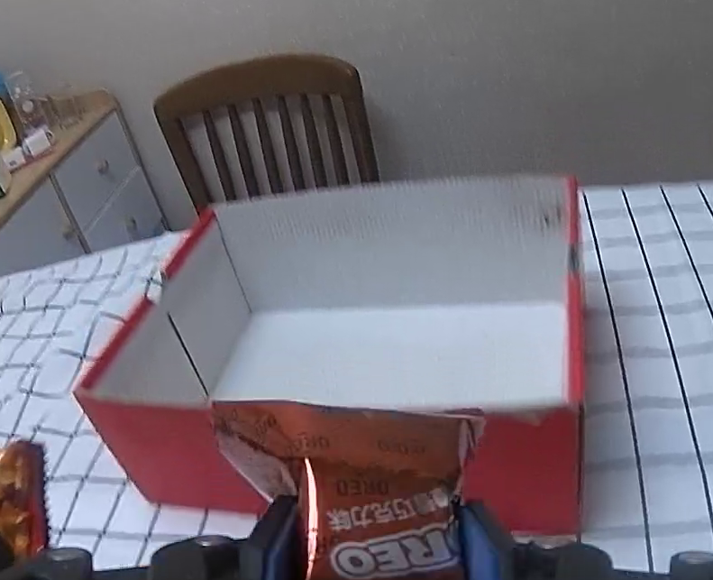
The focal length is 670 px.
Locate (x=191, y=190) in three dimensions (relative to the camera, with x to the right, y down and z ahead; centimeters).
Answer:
(-34.7, -21.2, 137.8)

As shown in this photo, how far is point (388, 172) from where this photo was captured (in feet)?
4.438

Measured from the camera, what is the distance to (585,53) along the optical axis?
1.161 meters

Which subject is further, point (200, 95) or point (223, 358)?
point (200, 95)

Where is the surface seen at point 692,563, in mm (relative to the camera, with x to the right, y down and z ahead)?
(49, 39, 83)

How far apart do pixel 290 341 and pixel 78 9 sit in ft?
3.351

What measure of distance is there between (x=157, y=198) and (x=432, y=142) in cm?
60.3

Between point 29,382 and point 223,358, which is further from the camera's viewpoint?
point 29,382

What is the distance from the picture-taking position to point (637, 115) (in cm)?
121.8

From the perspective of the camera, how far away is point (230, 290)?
539mm

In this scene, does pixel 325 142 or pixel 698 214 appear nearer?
pixel 698 214

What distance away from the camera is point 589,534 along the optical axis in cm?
32.9

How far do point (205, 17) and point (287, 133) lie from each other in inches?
11.13

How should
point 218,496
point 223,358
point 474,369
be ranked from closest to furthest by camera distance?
point 218,496, point 474,369, point 223,358

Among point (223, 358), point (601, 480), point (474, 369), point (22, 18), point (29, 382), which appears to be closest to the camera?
point (601, 480)

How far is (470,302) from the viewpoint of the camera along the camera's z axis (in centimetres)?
50.5

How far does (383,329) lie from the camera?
510 mm

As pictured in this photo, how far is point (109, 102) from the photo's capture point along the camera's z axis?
1.276 m

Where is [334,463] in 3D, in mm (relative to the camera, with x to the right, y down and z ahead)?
(-5, 36, 135)

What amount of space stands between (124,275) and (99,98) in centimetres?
75.3

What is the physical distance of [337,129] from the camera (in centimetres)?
121.9

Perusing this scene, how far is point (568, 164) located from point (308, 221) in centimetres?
94.5

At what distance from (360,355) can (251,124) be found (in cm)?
92.2
